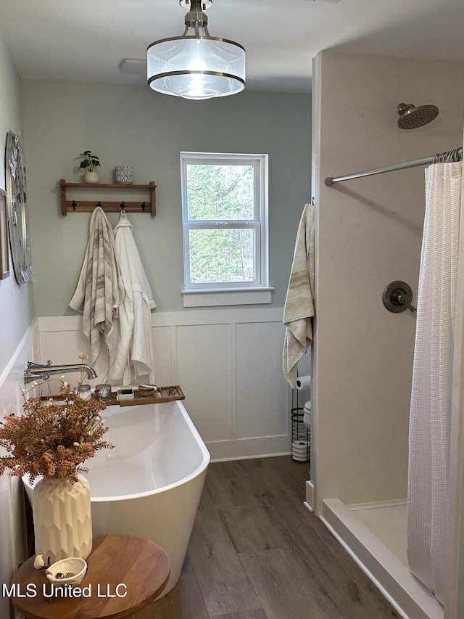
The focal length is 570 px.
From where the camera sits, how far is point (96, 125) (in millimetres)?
3533

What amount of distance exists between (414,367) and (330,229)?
3.30 feet

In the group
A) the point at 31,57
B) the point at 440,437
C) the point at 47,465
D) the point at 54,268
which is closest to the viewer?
the point at 47,465

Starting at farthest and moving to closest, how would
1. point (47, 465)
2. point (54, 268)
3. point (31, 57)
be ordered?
point (54, 268), point (31, 57), point (47, 465)

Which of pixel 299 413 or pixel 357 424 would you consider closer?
pixel 357 424

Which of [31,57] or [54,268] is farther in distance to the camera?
[54,268]

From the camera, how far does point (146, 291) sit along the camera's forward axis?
365 centimetres

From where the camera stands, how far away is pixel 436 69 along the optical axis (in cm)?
303

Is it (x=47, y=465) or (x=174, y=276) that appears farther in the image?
(x=174, y=276)

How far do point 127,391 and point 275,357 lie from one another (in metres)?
1.07

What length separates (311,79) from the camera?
348 centimetres

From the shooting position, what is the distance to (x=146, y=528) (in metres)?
2.30

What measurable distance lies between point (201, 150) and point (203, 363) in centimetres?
141

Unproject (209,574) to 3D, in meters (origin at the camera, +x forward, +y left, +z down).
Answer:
(2.65, 0.10, 1.22)

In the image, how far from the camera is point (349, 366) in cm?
309

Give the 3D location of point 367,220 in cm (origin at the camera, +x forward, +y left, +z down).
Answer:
(303, -72, -47)

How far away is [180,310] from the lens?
380cm

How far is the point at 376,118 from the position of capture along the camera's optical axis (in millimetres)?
2992

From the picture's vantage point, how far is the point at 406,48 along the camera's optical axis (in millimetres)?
2857

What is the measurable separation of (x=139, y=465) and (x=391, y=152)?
2.32 meters

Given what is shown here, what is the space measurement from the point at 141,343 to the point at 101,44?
170 centimetres

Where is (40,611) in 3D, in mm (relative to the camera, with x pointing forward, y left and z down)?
(1608, 539, 848)

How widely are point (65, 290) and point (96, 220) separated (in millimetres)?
484
